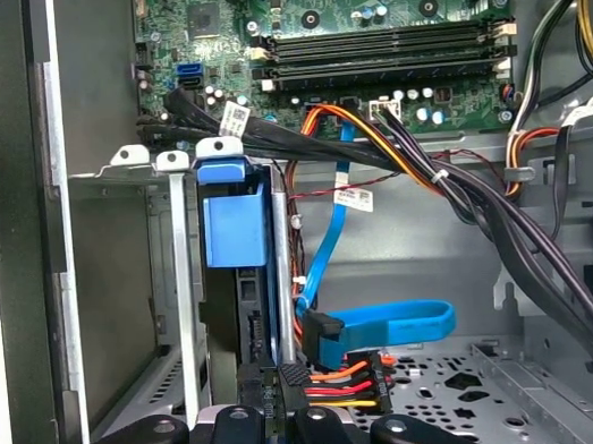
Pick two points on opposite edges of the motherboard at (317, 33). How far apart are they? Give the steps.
Actual size ≈ 23.8 cm
Edges: (136, 33), (513, 33)
Size in the image = 513 − 136 = 377 px
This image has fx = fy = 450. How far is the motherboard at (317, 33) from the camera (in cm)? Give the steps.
Depth = focal length × actual size ÷ size in the image = 450 × 23.8 ÷ 377 = 28.4 cm
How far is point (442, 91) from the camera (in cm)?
28.2
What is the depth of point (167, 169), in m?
0.167
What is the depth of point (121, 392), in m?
0.245
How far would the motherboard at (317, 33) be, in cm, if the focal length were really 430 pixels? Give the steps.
Depth = focal length × actual size ÷ size in the image = 430 × 23.8 ÷ 377 = 27.1 cm
